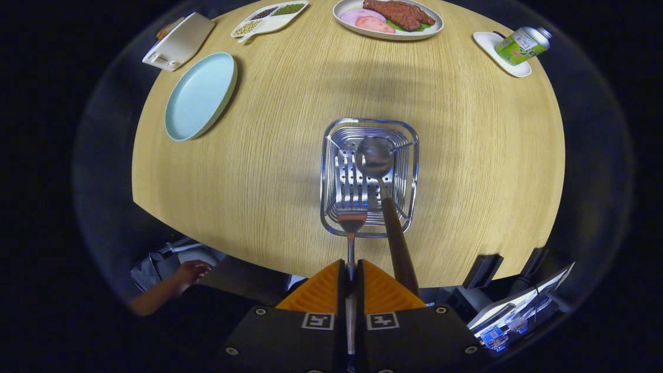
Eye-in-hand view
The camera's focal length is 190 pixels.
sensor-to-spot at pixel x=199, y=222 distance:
0.33 m
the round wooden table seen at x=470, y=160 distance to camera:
0.21 m
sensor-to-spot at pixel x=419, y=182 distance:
0.23 m
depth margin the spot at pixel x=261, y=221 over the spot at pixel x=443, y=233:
0.06 m
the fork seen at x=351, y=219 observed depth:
0.15 m
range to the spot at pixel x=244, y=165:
0.28 m
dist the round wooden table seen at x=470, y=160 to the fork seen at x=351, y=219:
0.20 m
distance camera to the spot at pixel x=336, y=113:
0.24 m
